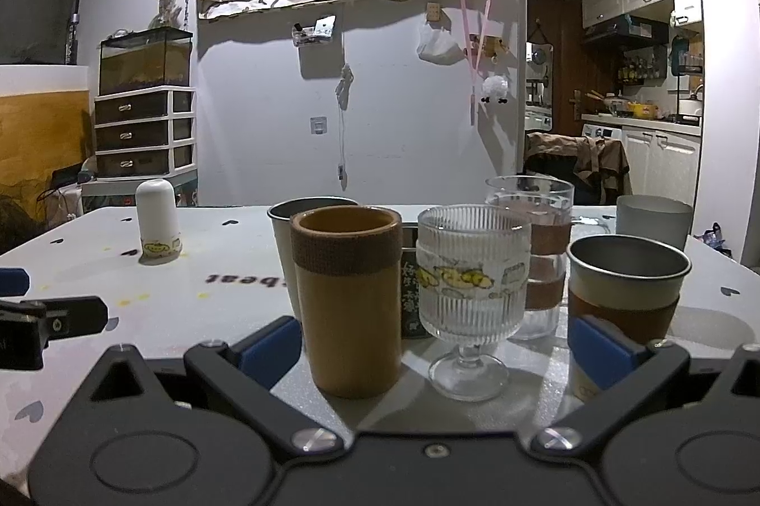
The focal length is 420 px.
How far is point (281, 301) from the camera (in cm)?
40.5
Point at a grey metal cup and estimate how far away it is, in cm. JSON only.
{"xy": [652, 217], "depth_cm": 33.1}
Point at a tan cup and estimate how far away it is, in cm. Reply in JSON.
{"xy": [345, 247], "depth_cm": 23.7}
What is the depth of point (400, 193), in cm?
140.0
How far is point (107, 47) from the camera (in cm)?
101.9
